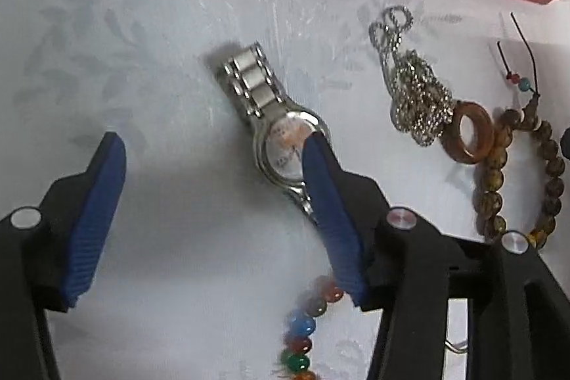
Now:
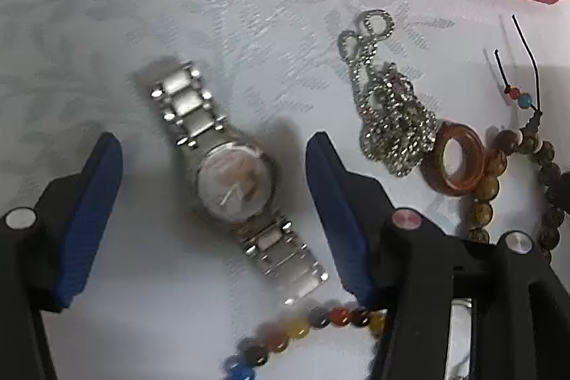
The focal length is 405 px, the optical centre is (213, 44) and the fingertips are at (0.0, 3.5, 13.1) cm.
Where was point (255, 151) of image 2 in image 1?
[313, 119]
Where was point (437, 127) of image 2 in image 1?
[453, 104]
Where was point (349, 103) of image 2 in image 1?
[381, 83]
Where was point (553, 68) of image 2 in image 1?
[548, 59]
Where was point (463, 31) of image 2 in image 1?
[470, 26]
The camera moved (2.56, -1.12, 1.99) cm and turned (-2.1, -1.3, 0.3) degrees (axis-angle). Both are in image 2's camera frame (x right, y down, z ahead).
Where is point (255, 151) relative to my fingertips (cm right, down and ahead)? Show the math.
In image 1: (313, 119)
Lens distortion: small
With the camera's turn undone = (313, 119) rotated by (2.1, 1.3, -0.3) degrees = (323, 104)
Disparity in x = 323 - 255 = 68 px
Pixels from centre = 323 - 213 = 110 px
Depth = (focal length × move right - pixels from centre × move ahead) / disparity = (405 × 2.56 - 110 × 1.99) / 68 = (1036.8 - 218.9) / 68 = 817.9 / 68 = 12.0 cm
Right of the camera = (x - centre x) × depth / focal length = (255 - 213) × 12.0 / 405 = 1.2 cm
Down from the camera = (y - centre y) × depth / focal length = (151 - 44) × 12.0 / 405 = 3.2 cm
From the fingertips = (right, down, depth) - fingertips = (1.2, 3.2, 12.0) - (0.0, 3.5, 13.1) = (1.2, -0.3, -1.1) cm
Is that point where the fingertips would close? yes
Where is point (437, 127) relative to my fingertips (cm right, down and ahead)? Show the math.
In image 1: (453, 104)
Lens distortion: significant, but it mostly cancels in the depth
With the camera's turn undone = (453, 104) rotated by (2.1, 1.3, -0.3) degrees = (465, 88)
Disparity in y = 88 - 127 = -39 px
Pixels from centre = 88 - 44 = 44 px
Depth = (focal length × move down - pixels from centre × move ahead) / disparity = (405 × (-1.12) - 44 × 1.99) / (-39) = (-453.6 - 87.56) / (-39) = -541.16 / (-39) = 13.9 cm
Right of the camera ≈ 8.8 cm
Down from the camera ≈ 3.2 cm
From the fingertips = (right, down, depth) - fingertips = (8.8, 3.2, 13.9) - (0.0, 3.5, 13.1) = (8.8, -0.3, 0.8) cm
Is that point where the fingertips would close? no
